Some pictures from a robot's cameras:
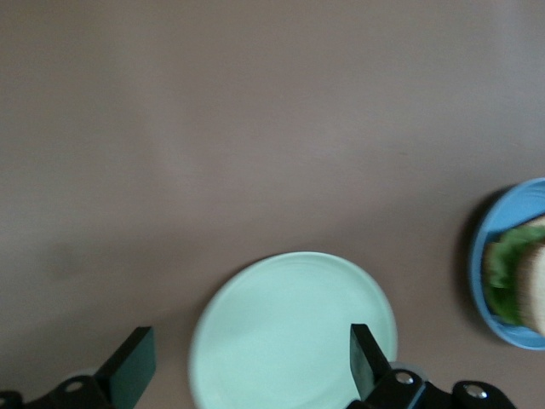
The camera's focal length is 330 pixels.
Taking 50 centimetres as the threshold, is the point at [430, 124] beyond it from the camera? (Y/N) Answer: N
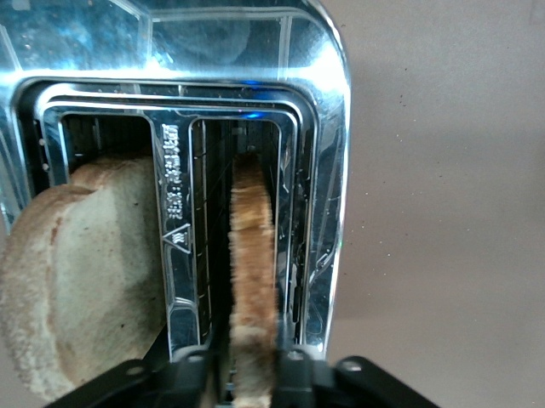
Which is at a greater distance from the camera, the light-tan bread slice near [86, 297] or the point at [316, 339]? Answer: The point at [316, 339]
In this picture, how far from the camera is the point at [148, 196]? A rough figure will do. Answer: 16 centimetres
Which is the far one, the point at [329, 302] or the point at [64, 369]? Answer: The point at [329, 302]
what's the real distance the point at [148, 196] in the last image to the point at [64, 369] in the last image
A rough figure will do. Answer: 8 centimetres
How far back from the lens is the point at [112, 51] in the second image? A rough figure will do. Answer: 12 centimetres
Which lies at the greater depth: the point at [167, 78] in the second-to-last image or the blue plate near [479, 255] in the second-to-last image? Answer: The blue plate near [479, 255] in the second-to-last image
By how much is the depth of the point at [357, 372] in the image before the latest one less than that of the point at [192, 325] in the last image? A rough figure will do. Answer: 3 centimetres
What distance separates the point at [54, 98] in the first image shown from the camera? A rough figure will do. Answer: 28 centimetres
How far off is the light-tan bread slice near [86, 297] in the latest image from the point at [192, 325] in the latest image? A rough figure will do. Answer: 6 centimetres
